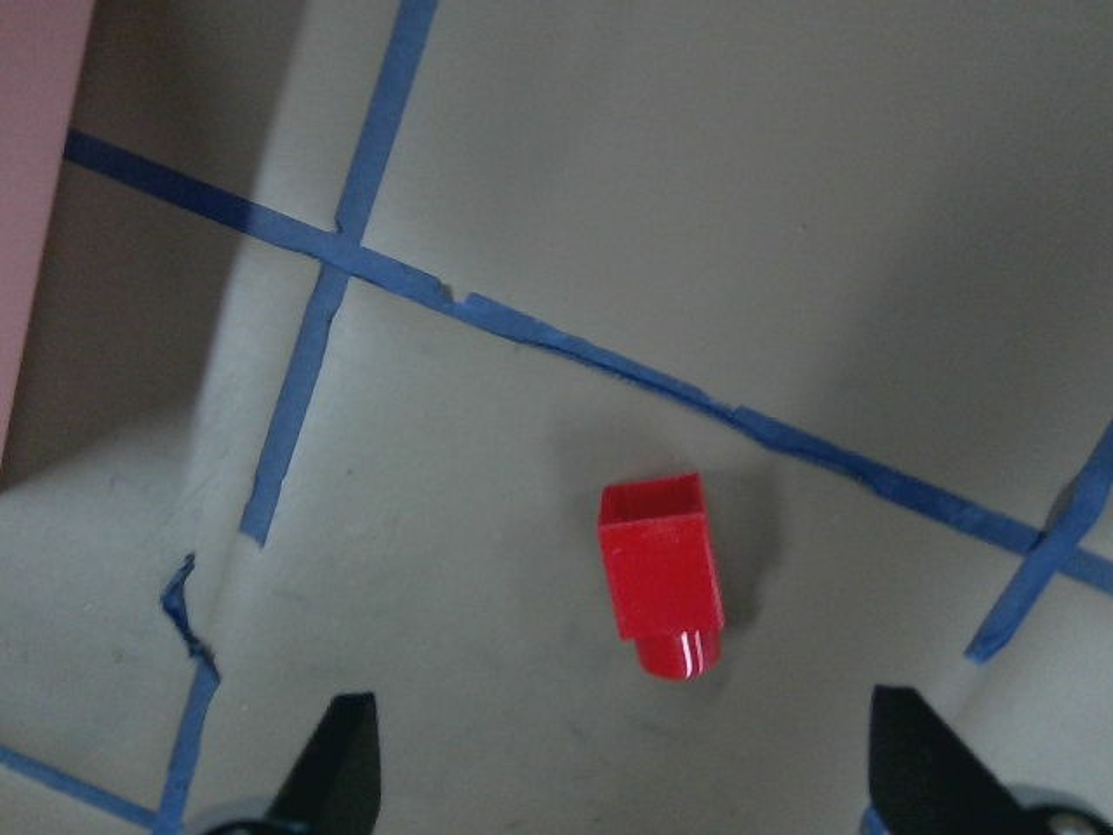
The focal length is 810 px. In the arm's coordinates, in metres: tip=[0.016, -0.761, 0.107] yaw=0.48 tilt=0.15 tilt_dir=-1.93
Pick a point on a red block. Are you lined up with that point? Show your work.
Red block: pixel (654, 538)
Where the gripper would land: (629, 568)
Gap right in the picture ≈ 0.007 m
Gap up in the picture ≈ 0.009 m
Picture right, in the arm's axes = (cos(yaw), sin(yaw)) = (cos(0.48), sin(0.48)) = (0.887, 0.462)
Picture up, in the arm's axes = (-sin(yaw), cos(yaw)) = (-0.462, 0.887)
Move = gap right · picture right + gap up · picture up = 0.007 · (0.887, 0.462) + 0.009 · (-0.462, 0.887) = (0.002, 0.011) m
Target = tip + move = (0.016, -0.761) + (0.002, 0.011) = (0.018, -0.750) m
Length of the move = √(0.002² + 0.011²) = 0.011 m
Lined up (within 0.02 m)? 0.011 < 0.02, so yes
